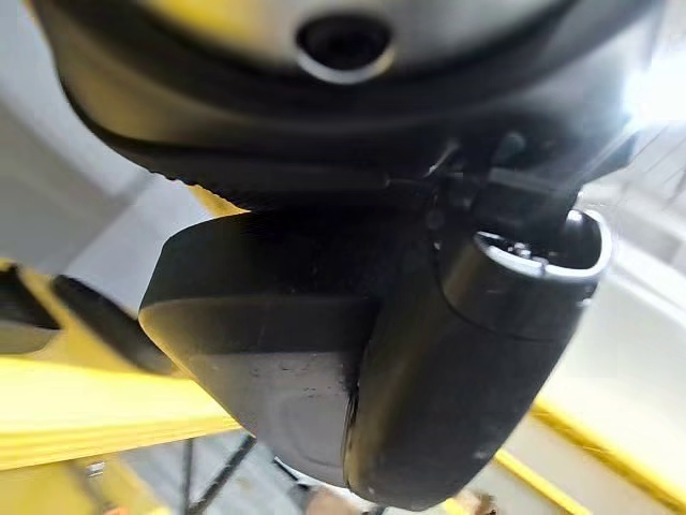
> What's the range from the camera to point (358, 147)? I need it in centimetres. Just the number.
6.8
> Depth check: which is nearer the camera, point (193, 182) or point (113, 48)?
point (113, 48)
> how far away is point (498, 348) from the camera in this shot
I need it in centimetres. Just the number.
7.2
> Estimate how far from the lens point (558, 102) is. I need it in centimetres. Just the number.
6.0
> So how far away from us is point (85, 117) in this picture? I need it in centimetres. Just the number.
6.5
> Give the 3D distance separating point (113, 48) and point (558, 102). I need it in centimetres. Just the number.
7.9
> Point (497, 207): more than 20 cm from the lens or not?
No
